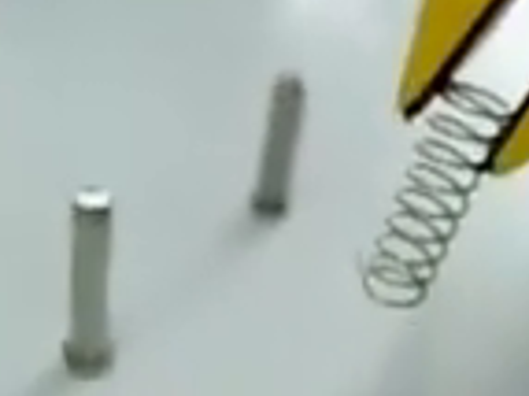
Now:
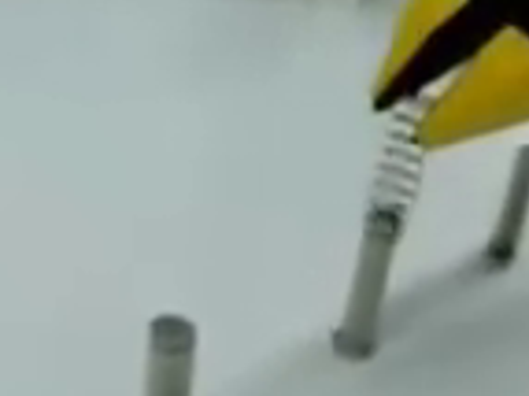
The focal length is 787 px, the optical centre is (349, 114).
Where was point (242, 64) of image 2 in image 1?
out of view
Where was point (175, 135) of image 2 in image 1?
out of view
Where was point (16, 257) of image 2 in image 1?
out of view
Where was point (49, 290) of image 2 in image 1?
out of view
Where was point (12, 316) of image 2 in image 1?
out of view
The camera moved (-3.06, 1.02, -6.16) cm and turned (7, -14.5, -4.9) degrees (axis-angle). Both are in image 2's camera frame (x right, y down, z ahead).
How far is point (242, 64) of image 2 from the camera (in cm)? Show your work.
In image 1: out of view, so can't triangulate
Estimated depth: about 60.6 cm
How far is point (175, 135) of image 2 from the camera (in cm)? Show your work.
In image 1: out of view, so can't triangulate
Estimated depth: about 45.0 cm
